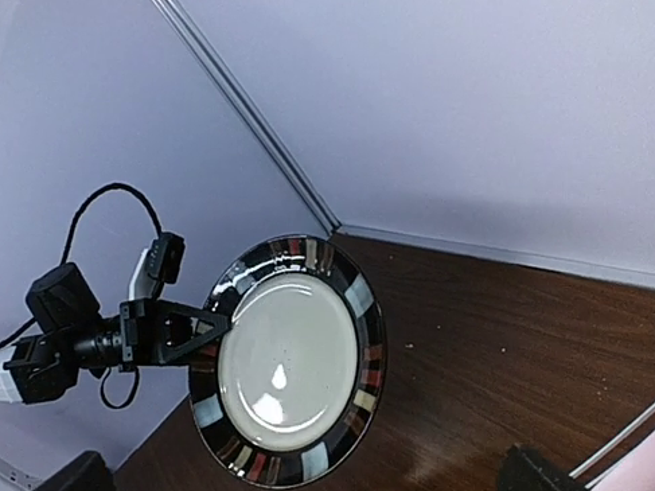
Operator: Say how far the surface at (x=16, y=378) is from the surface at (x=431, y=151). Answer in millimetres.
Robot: ~610 millimetres
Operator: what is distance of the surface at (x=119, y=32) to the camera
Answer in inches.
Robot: ~28.1 inches
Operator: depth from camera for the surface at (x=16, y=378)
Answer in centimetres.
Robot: ~41.7 centimetres
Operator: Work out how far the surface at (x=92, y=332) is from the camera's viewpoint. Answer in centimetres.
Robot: ~44.8 centimetres
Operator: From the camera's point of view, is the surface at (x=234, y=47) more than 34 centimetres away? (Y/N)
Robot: Y
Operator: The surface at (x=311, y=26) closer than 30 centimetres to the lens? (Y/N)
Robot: N
